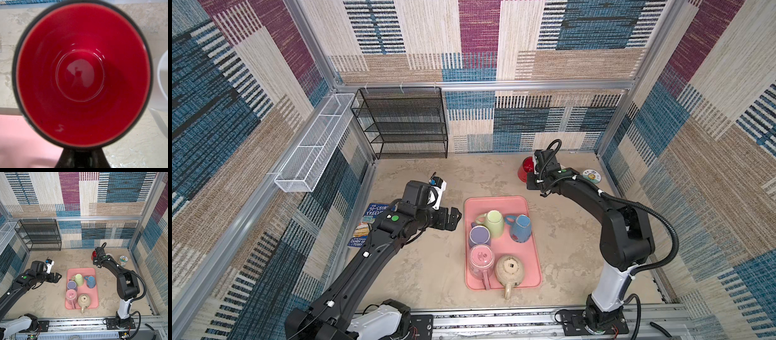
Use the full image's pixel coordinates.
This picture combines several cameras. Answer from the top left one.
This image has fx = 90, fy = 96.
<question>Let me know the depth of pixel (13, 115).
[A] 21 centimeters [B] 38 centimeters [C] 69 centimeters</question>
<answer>[A] 21 centimeters</answer>
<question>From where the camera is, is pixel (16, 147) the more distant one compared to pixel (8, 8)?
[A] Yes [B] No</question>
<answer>[B] No</answer>
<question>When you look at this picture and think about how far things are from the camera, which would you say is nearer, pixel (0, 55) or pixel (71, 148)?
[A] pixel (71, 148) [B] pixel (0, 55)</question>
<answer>[A] pixel (71, 148)</answer>
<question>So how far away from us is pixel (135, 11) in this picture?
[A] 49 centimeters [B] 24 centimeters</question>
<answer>[B] 24 centimeters</answer>
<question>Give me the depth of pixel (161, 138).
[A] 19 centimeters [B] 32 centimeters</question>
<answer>[A] 19 centimeters</answer>
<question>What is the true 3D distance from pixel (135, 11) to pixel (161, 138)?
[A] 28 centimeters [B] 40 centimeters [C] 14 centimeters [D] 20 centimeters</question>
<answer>[A] 28 centimeters</answer>
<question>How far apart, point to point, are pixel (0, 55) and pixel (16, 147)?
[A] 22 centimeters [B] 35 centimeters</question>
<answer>[A] 22 centimeters</answer>
